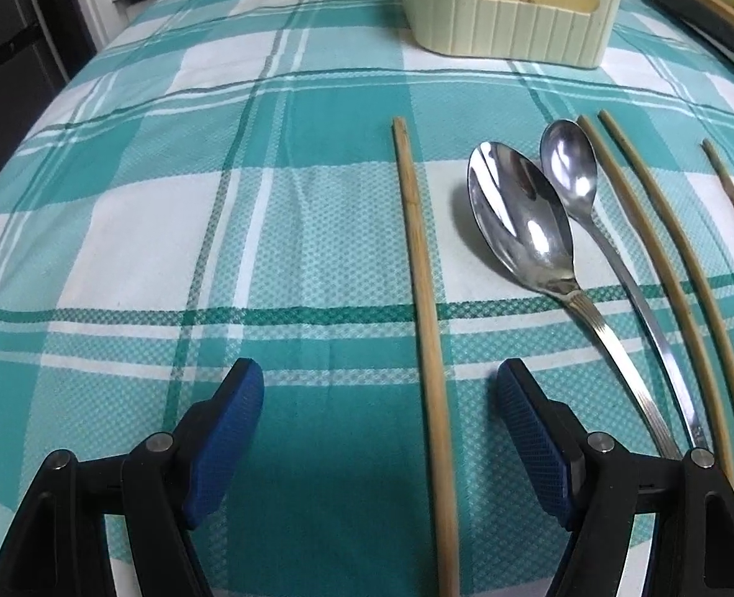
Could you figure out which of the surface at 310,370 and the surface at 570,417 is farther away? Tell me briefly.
That would be the surface at 310,370.

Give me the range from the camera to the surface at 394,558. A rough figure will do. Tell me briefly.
The camera is 4 inches from the surface at 394,558.

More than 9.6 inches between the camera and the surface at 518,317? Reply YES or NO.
NO

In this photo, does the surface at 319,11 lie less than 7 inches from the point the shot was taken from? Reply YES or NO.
NO

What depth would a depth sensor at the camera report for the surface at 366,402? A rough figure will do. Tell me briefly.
Depth: 5 inches.

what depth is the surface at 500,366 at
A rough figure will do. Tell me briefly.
Somewhere near 5 inches.

